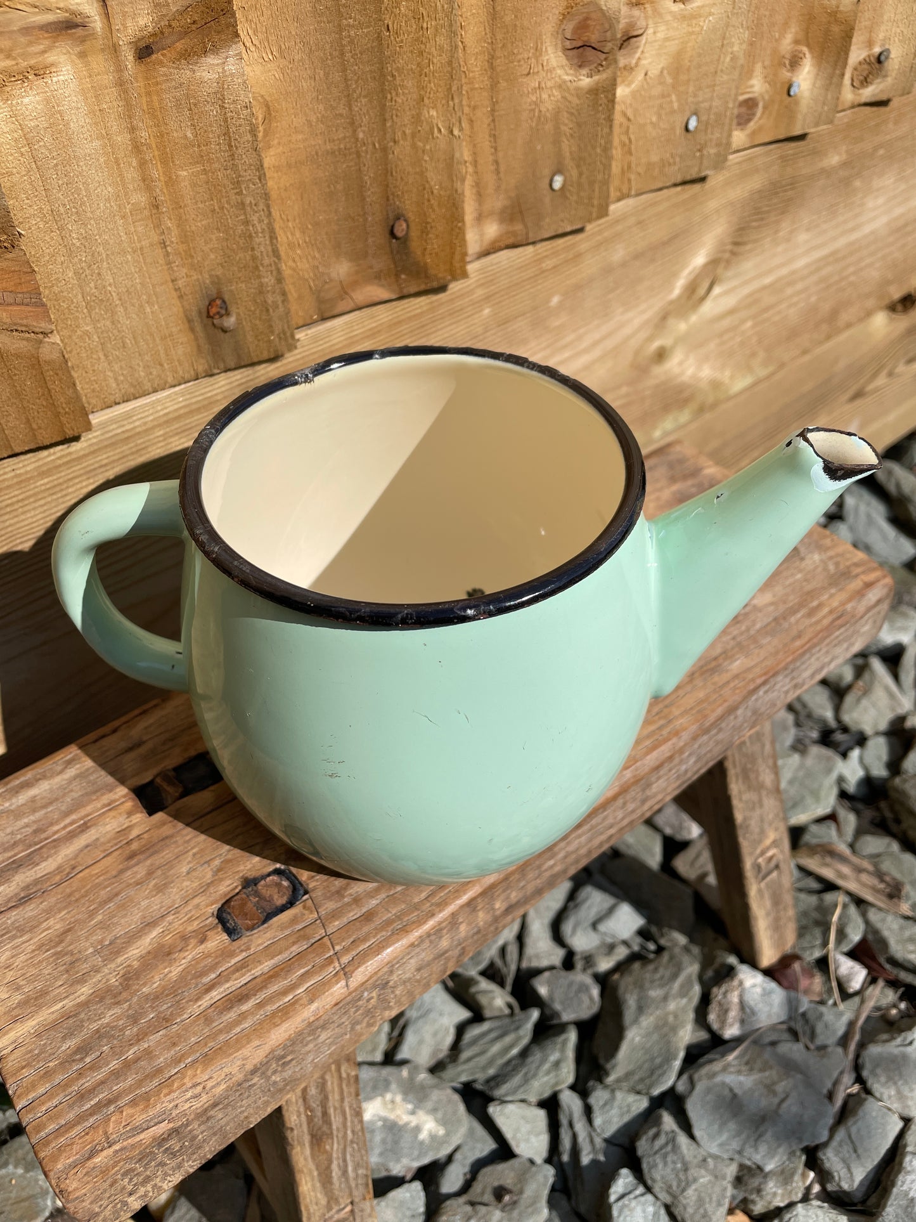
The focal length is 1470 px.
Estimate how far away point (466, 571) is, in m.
0.514
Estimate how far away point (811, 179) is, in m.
0.664
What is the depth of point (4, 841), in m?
0.461
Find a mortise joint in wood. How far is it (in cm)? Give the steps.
Pixel: (259, 902)
Endpoints: (222, 925), (298, 879)
Span in pixels = √((298 − 222)² + (925 − 879)²) = 89 px
Physical span ≈ 2.7 cm
Depth = focal length × physical span / span in pixels = 1470 × 2.7 / 89 = 44.6 cm
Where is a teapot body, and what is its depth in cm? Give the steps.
Pixel: (420, 719)
Endpoints: (200, 726), (644, 708)
Span in pixels = √((644 − 200)² + (726 − 708)²) = 444 px
Physical span ≈ 11.6 cm
Depth = focal length × physical span / span in pixels = 1470 × 11.6 / 444 = 38.4 cm
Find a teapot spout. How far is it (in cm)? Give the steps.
Pixel: (743, 538)
Endpoints: (655, 694), (840, 433)
Span in pixels = √((840 − 655)² + (694 − 433)²) = 320 px
Physical span ≈ 9.1 cm
Depth = focal length × physical span / span in pixels = 1470 × 9.1 / 320 = 41.8 cm
